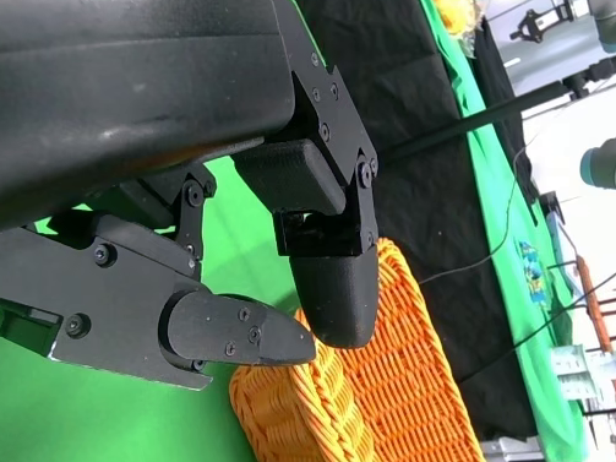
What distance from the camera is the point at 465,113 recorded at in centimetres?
80.8

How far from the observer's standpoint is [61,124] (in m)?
0.063

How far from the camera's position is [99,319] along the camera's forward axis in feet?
0.302

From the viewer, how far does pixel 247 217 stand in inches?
14.67

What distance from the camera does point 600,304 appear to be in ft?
3.486

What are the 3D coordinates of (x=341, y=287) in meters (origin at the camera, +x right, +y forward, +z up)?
(0.010, 0.150, -0.018)

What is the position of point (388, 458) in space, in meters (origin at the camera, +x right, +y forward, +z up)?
(0.070, 0.404, -0.197)

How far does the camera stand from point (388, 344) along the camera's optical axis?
0.395 m

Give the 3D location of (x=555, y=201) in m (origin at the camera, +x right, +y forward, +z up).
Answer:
(0.859, 1.672, 0.101)

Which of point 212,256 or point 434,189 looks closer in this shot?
point 212,256

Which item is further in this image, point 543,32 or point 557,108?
point 557,108

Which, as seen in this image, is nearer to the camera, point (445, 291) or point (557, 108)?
point (445, 291)

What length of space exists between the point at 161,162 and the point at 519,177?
113.0cm

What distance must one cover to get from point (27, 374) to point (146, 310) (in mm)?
142

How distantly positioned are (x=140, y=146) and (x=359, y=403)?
14.65 inches

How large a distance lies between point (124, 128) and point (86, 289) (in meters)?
0.036

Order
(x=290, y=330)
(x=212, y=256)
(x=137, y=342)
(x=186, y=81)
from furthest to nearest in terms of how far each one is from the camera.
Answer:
(x=212, y=256)
(x=290, y=330)
(x=137, y=342)
(x=186, y=81)

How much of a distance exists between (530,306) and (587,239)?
3.980 ft

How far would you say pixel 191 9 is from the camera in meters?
0.080

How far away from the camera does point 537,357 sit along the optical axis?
2.780ft

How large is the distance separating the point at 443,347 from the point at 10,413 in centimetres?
82.4

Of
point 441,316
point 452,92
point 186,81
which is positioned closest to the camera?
point 186,81

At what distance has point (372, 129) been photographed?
2.764 ft
